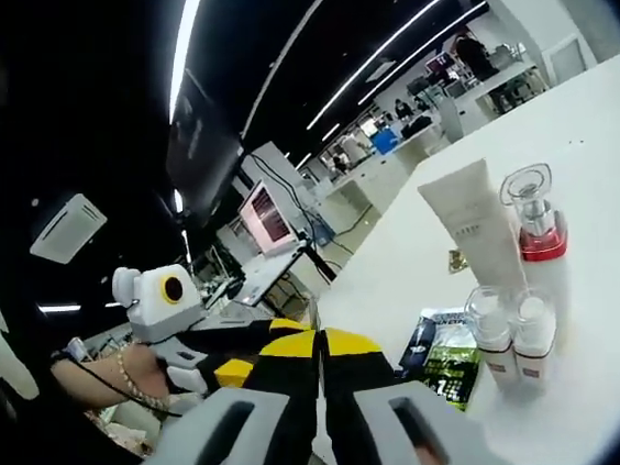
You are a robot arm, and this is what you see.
Could you estimate how far point (202, 325) is from the camera? Use mm. Reply in plain English.
Its depth is about 205 millimetres.
I want to know how far point (377, 286) is from point (495, 322). Use mm. Reply in plain English.
The distance is about 379 millimetres.
Camera-to-point (377, 286) range? Use mm. Reply in plain English.
It's 473 millimetres away.
